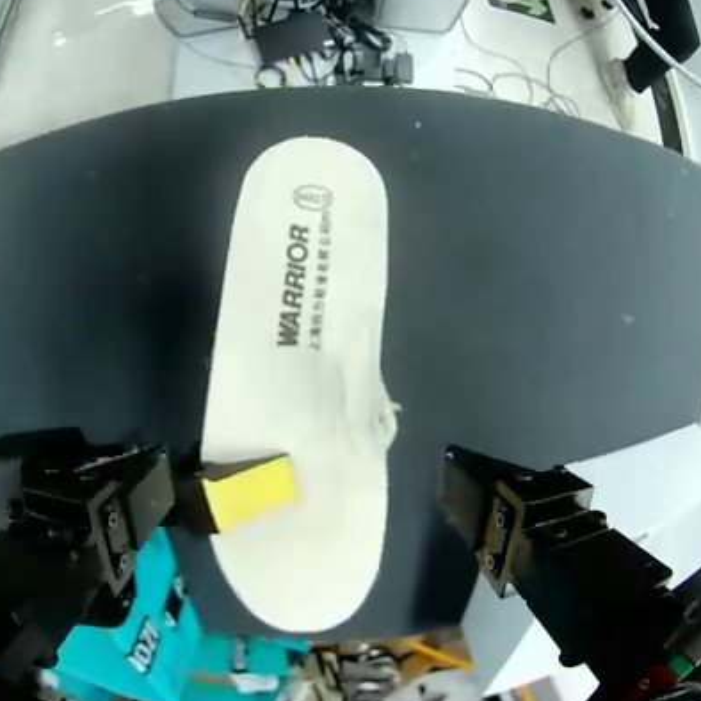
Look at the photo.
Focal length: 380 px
Q: the white insole how wide
I need it in centimeters.
A: about 7.3cm
Q: How far into the scene is the white insole, counting from the camera (centimeters)?
A: about 15.3cm
